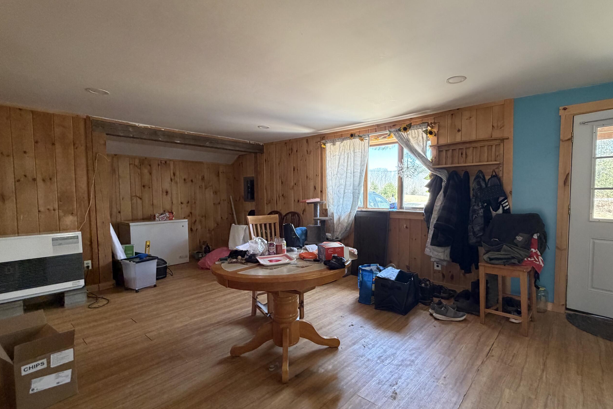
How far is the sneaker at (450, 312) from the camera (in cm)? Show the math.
Edge pixels: (431, 304), (463, 319)
Actual size across the view: about 35.6 cm
Apparent size = sqrt((463 - 431)^2 + (319 - 304)^2) = 35 px
Focal length: about 290 px
Distance = focal length * actual size / apparent size = 290 * 35.6 / 35 = 295.0 cm
